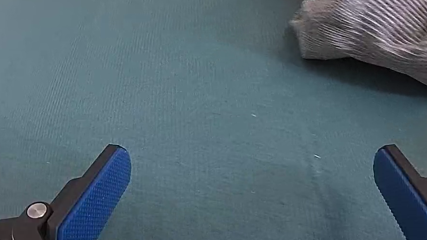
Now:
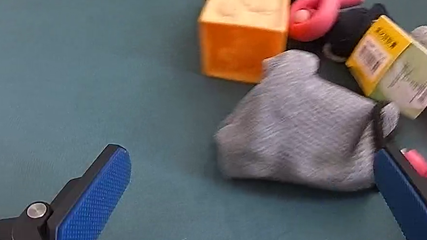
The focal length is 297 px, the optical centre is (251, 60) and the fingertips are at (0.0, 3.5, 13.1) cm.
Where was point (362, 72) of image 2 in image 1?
out of view
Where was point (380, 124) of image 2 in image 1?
out of view
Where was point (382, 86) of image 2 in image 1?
out of view
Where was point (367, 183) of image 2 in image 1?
out of view
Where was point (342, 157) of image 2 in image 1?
[419, 36]
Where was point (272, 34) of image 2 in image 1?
out of view
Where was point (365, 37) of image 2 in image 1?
out of view
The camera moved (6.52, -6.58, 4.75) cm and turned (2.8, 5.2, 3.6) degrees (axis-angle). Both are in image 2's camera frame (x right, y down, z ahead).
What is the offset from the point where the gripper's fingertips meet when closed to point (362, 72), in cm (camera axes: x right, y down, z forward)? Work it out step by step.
In image 1: out of view, so can't triangulate
Depth: about 20.4 cm
Right of the camera: about 8.0 cm
Down from the camera: about 0.9 cm
From the fingertips = (right, down, depth) - fingertips = (8.0, 0.9, 20.4) - (0.0, 3.5, 13.1) = (8.0, -2.6, 7.3) cm
Between the fingers? no
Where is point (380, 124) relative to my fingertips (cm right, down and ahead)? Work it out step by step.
In image 1: out of view, so can't triangulate
Depth: about 14.8 cm
Right of the camera: about 7.0 cm
Down from the camera: about 3.5 cm
From the fingertips = (right, down, depth) - fingertips = (7.0, 3.5, 14.8) - (0.0, 3.5, 13.1) = (7.0, 0.0, 1.7) cm
Between the fingers? no
